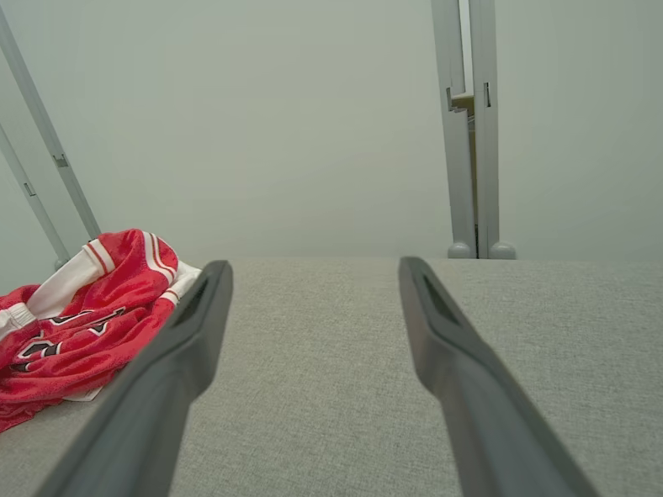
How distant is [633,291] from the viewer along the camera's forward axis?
35.6 centimetres

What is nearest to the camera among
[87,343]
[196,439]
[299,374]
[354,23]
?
[196,439]

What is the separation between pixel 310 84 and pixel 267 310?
46.1cm

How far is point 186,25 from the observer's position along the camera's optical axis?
752mm

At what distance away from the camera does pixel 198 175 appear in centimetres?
91.3

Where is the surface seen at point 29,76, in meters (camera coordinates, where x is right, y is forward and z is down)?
(-0.768, 0.978, -0.437)

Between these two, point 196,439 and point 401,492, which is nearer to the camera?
point 401,492

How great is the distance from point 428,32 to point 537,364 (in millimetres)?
511

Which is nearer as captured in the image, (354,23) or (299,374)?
(299,374)

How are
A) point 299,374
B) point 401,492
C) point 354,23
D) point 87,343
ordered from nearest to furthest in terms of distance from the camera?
point 401,492
point 299,374
point 87,343
point 354,23

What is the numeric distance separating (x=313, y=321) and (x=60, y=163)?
3.408 ft

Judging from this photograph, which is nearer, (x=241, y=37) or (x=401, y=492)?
(x=401, y=492)

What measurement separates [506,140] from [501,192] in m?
0.084

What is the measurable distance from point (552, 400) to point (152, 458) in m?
0.266

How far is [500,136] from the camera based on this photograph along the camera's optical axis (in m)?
0.646

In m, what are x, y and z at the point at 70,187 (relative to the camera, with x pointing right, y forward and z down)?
(-0.725, 1.097, -0.168)

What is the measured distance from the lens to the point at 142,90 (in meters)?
0.864

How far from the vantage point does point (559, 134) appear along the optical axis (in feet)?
2.017

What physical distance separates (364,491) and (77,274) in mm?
375

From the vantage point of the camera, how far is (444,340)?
86 millimetres

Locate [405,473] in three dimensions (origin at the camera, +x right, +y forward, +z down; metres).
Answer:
(0.042, 0.240, 0.127)

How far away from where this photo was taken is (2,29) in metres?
0.923

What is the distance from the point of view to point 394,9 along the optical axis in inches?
24.23
